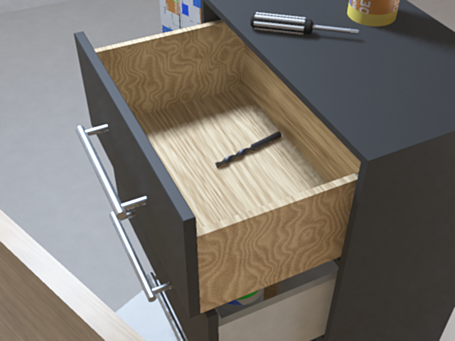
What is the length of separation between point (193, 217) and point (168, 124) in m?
0.338

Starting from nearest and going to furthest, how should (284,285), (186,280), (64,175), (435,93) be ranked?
(186,280) < (435,93) < (284,285) < (64,175)

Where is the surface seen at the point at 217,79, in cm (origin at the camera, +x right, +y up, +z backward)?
(-1.5, 13.0, -84.8)

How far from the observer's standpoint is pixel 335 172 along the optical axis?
0.703 meters

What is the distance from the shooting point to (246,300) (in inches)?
25.65

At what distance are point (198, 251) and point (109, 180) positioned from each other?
151 mm

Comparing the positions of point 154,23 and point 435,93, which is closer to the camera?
point 435,93

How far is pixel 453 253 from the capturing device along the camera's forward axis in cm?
73.5

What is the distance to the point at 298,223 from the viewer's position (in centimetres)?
56.9

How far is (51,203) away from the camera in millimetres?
2293

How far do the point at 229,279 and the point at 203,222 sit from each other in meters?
0.115

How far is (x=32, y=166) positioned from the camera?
2.449 metres

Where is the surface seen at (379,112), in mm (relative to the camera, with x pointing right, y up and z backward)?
(150, 57, -582)

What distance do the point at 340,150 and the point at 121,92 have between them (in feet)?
0.999

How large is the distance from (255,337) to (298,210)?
196 mm

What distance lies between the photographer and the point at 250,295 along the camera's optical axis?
0.648m

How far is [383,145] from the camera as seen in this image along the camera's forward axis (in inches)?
21.45

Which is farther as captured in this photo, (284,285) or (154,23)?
(154,23)

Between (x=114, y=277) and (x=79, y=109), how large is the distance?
1.011 meters

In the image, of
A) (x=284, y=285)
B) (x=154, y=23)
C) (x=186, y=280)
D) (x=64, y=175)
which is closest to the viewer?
(x=186, y=280)

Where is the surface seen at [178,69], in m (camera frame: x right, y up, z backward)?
(-0.067, 0.138, -0.806)

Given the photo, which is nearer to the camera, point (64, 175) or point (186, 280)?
point (186, 280)

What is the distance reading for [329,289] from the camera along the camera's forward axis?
2.235 feet
